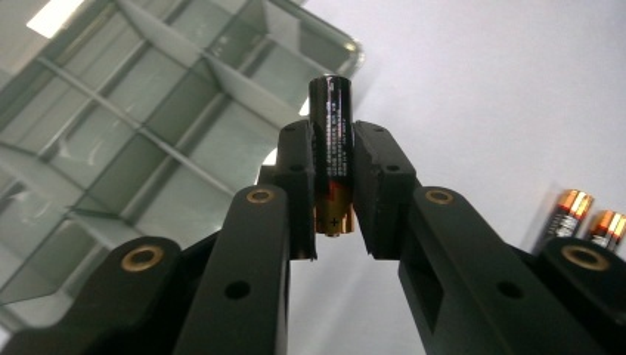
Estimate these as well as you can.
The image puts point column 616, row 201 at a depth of 18.8 cm.
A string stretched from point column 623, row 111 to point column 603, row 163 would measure 3.9 cm.
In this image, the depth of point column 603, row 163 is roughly 19.3 cm.
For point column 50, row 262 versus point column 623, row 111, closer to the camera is point column 50, row 262.
